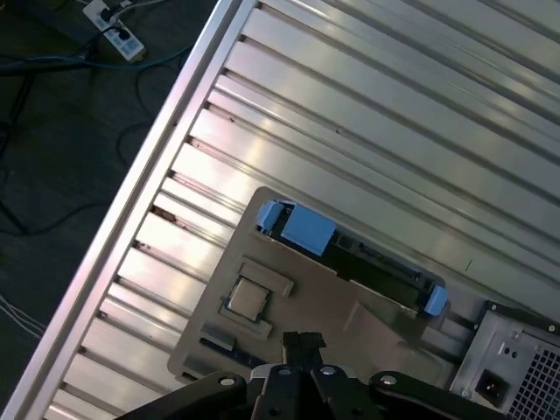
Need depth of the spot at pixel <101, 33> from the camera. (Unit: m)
1.150
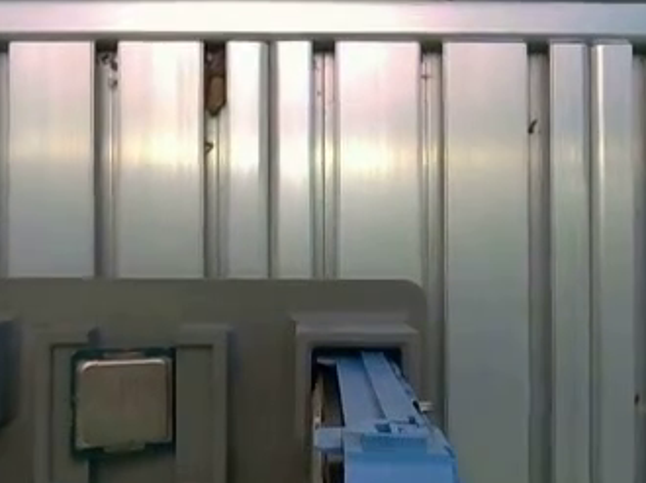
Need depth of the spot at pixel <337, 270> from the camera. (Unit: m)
0.285
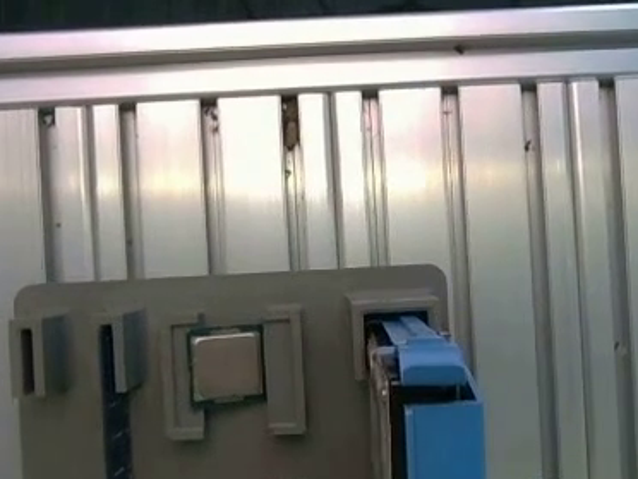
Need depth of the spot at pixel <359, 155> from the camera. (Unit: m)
0.337
